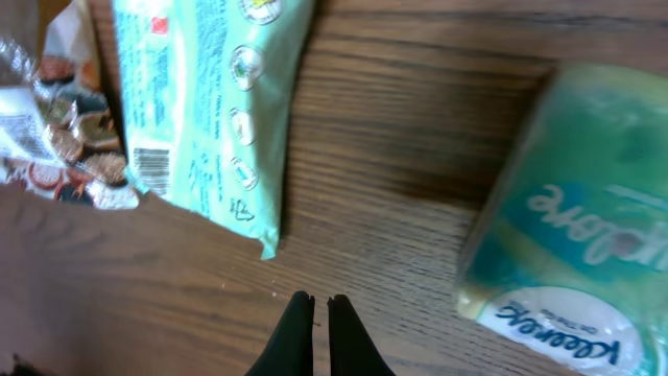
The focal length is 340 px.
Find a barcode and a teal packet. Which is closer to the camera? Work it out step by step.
Barcode: at (151, 158), depth ≈ 13.8 cm
Teal packet: at (210, 51), depth ≈ 10.5 cm
Depths: 10.5 < 13.8
Closer: teal packet
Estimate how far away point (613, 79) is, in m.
0.068
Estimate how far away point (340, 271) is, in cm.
14.3
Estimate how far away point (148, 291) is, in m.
0.211
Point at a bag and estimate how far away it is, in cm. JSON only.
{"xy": [61, 153], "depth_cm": 15.7}
